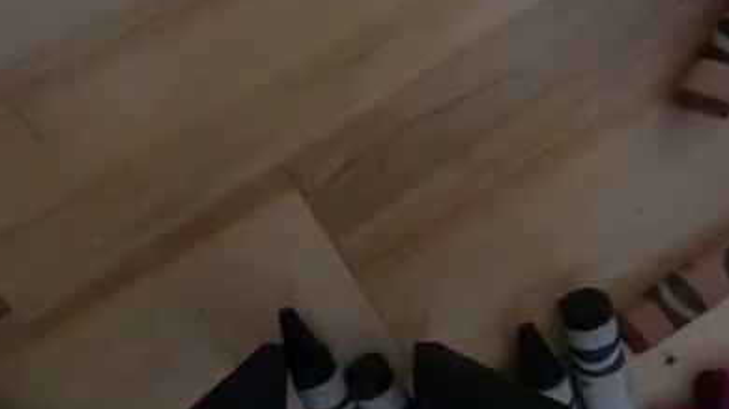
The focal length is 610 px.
Compared to the greyish crayon at pixel (329,406), is the brown crayon at pixel (703,81) down or up on screen? up
Which way along the image's horizontal axis does the brown crayon at pixel (703,81) need to go to meet the greyish crayon at pixel (329,406)? Reply with left or right. left
